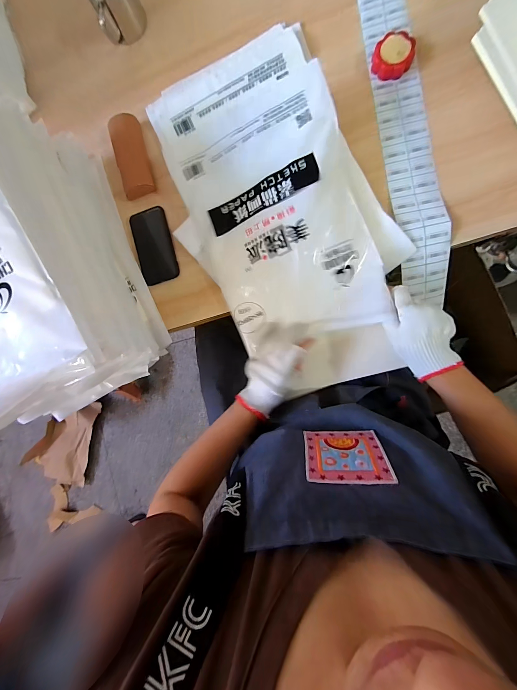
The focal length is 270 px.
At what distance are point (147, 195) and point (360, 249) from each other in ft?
1.426

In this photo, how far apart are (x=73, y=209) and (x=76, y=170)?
0.373ft

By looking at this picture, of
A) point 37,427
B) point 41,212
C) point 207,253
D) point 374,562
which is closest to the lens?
point 374,562

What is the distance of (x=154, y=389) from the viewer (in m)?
1.410

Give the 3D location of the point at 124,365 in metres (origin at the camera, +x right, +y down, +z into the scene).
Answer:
(-0.242, 0.033, 0.485)

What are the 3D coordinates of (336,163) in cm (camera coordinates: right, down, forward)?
(12.7, -30.2, 43.7)

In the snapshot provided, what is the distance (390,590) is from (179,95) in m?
0.756

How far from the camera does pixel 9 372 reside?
0.304 m

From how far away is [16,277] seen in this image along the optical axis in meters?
0.302

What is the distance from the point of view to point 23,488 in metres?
1.521

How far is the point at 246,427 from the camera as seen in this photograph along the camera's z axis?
0.456 meters

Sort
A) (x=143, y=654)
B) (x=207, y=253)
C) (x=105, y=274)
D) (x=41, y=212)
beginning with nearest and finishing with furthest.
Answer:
(x=143, y=654)
(x=41, y=212)
(x=105, y=274)
(x=207, y=253)

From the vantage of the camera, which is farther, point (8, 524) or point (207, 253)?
point (8, 524)

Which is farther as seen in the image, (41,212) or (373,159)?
(373,159)

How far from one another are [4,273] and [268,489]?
379mm

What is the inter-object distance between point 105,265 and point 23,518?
185.9 centimetres

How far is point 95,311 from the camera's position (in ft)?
1.179

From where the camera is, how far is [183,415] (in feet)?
4.563

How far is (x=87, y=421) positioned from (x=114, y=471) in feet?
1.011

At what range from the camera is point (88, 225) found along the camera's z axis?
0.461m

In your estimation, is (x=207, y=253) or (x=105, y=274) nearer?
(x=105, y=274)

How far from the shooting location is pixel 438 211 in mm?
462

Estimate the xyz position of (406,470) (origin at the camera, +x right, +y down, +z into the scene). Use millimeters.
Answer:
(138, 115, 273)
